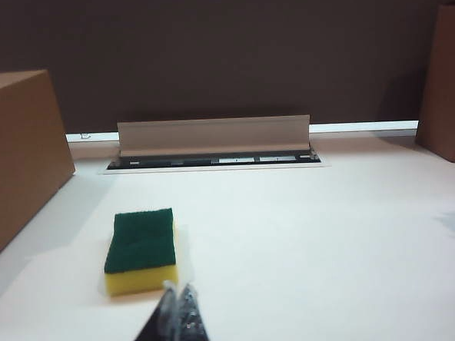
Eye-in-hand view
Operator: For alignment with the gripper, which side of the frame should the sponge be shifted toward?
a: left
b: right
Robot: b
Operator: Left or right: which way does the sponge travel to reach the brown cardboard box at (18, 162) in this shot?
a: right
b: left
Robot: b
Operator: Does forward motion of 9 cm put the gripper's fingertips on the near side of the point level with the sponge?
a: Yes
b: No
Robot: a
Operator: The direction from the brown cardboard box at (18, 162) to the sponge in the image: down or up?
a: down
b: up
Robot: a
